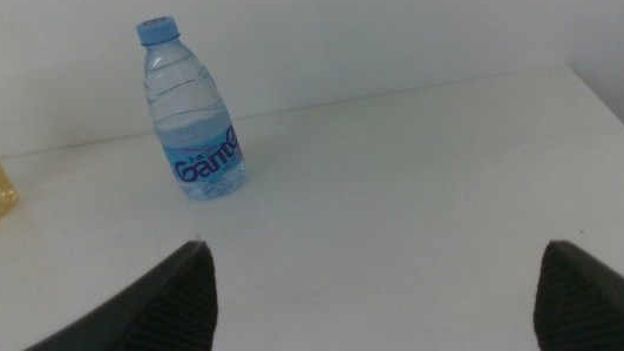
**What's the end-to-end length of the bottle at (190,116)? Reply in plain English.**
At full length, the bottle at (190,116) measures close to 6.6 inches.

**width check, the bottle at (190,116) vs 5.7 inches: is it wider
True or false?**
false

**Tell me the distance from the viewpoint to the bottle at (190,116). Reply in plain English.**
The bottle at (190,116) lies at roughly 18.4 inches from the camera.

